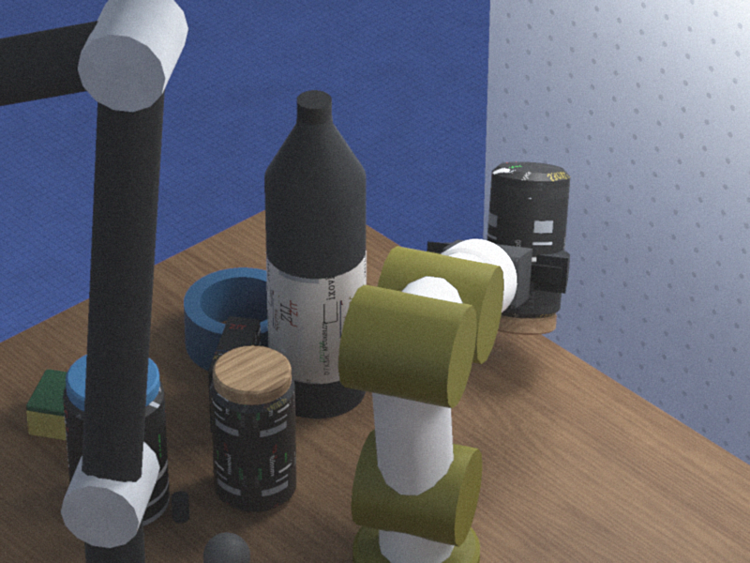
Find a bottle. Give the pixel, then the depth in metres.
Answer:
(314, 253), 2.442 metres

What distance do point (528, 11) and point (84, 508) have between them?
95.3 centimetres

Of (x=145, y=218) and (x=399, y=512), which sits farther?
(x=399, y=512)

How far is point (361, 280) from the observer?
8.170 feet

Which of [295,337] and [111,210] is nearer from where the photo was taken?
[111,210]

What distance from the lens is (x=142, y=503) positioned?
2154mm

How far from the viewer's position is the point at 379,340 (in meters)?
2.166

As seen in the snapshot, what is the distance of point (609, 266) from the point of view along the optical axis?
2.966 m

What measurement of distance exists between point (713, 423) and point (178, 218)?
139.6 cm

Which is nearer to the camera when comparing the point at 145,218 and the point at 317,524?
the point at 145,218

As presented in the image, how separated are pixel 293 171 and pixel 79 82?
501mm

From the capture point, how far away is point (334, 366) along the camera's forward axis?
2.518 m

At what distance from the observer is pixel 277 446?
240.3cm

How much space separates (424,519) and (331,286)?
0.271 m

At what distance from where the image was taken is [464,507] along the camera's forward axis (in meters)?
2.302

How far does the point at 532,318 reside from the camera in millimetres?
2551

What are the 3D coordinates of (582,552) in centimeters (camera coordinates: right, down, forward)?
(17.6, 22.9, 240.3)

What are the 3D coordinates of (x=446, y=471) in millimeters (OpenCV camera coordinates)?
(58, 153, 2280)
